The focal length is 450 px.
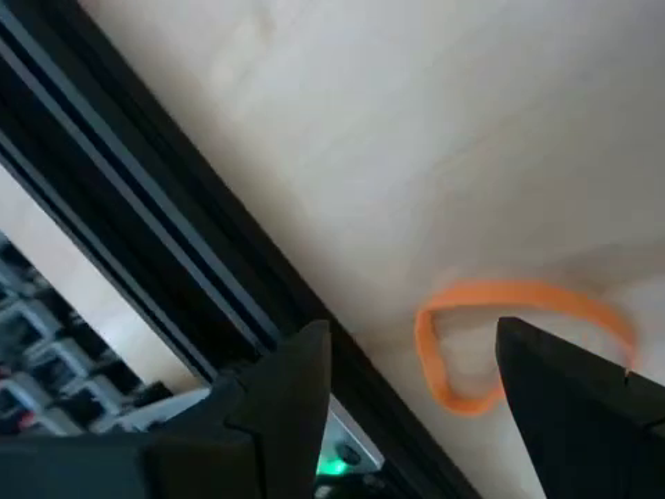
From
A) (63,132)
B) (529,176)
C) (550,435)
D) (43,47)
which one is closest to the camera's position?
(550,435)

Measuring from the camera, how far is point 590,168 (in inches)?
3.59

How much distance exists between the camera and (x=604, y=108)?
84 millimetres

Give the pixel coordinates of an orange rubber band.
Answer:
[510,293]

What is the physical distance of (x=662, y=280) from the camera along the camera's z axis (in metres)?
0.10

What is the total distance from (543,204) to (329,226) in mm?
65

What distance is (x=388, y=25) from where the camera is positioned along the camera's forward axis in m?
0.10

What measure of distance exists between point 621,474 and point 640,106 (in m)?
0.07

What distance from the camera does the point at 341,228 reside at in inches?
5.49

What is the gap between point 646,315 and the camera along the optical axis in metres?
0.10

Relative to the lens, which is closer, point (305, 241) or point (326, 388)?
point (326, 388)

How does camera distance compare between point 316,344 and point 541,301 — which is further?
point 541,301

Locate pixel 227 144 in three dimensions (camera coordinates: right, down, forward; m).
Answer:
(-0.033, -0.033, 0.146)

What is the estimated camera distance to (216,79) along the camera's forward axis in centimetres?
13.5

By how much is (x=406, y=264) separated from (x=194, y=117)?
8.2 centimetres

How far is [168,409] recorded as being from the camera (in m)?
0.23

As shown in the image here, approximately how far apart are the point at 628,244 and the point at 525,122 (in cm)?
3.6

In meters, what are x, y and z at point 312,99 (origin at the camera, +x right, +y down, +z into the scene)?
(-0.005, -0.040, 0.121)
